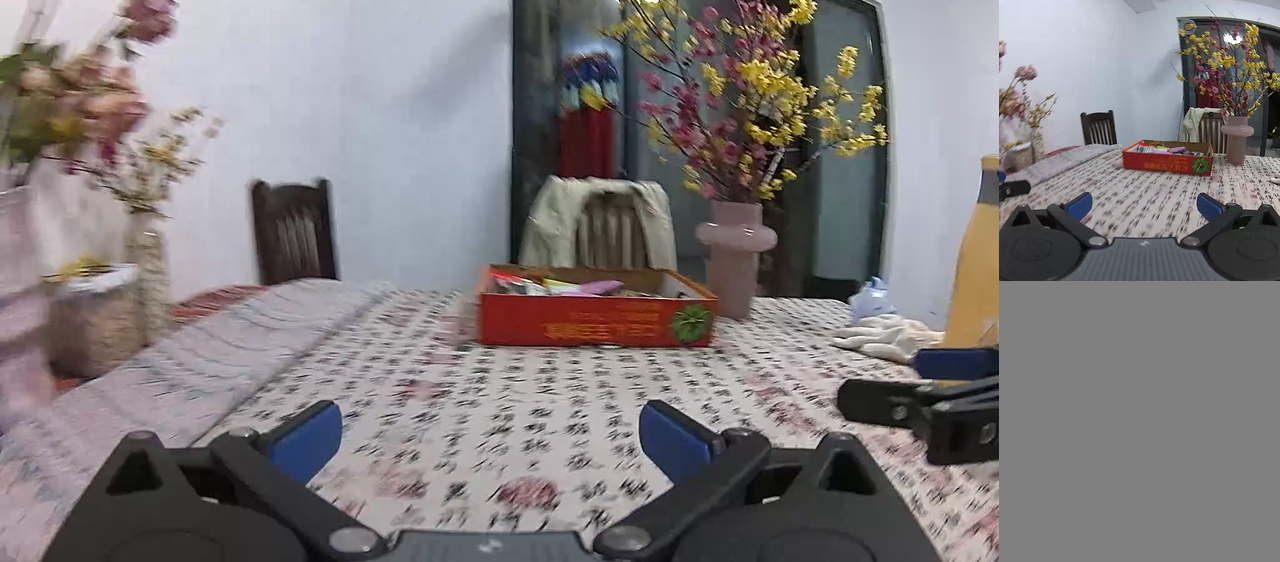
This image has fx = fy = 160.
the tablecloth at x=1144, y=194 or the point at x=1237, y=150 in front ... The tablecloth at x=1144, y=194
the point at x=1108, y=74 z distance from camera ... 1478 millimeters
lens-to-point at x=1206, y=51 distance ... 617 millimeters
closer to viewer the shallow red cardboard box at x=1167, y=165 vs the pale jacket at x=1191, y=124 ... The shallow red cardboard box
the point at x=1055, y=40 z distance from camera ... 853 millimeters
